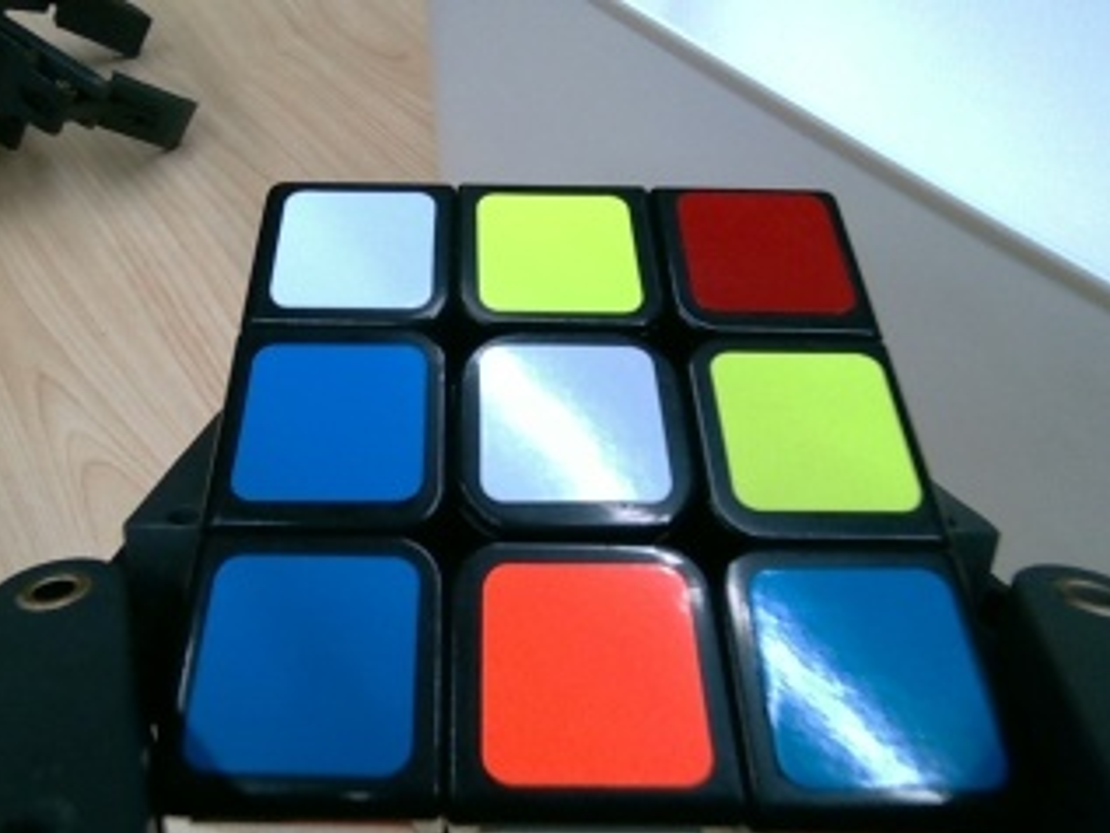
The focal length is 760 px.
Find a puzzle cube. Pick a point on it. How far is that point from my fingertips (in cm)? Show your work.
Where the fingertips would meet: pixel (520, 464), depth ≈ 11.2 cm
Puzzle cube: pixel (572, 502), depth ≈ 5.4 cm
Forward = object depth − fingertip depth = 5.4 − 11.2 = -5.8 cm
Right of the fingertips ≈ -0.1 cm
Down from the fingertips ≈ -0.1 cm
Distance = √(forward² + right² + down²) = √((-5.8)² + (-0.1)² + (-0.1)²) = 5.8 cm
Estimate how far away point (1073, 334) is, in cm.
12.3
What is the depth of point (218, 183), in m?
0.34
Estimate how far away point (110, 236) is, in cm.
32.5
